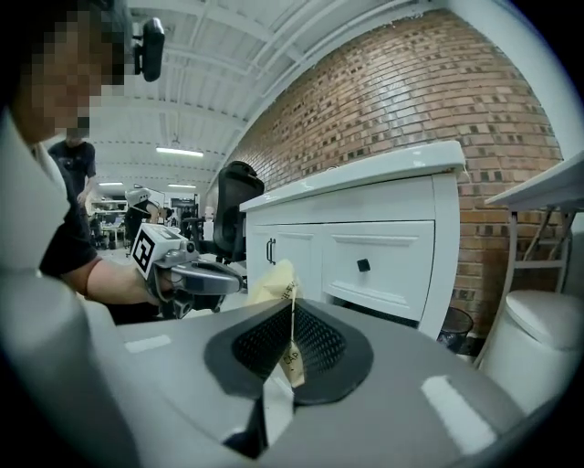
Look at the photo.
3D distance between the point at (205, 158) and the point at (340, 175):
4.78 m
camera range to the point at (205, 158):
3.54 m
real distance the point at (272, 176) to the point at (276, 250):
1.14 m
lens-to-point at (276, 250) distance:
0.64 m
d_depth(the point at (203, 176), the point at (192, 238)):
3.05 m
